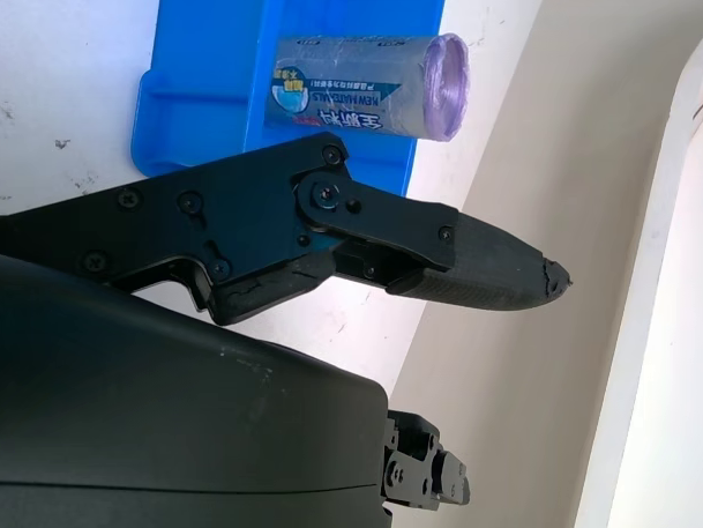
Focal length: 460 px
The tray at column 186, row 95 sits 7.6 in from the camera.
The camera is separated from the point at column 119, row 93 by 7.8 in.
The point at column 200, row 65 has a depth from the camera of 7.5 in.
Of the point at column 16, row 15 and the point at column 516, row 460, nearest the camera position is the point at column 16, row 15.
The point at column 395, row 352 is at a depth of 21.0 in.
Measured from the camera, the point at column 679, row 355 is 26.8 in away.
The camera depth at the point at column 666, row 320 is 26.5 in.
Measured in 3D, the distance from the tray at column 186, row 95 to the point at column 119, row 93 is 1.2 in.
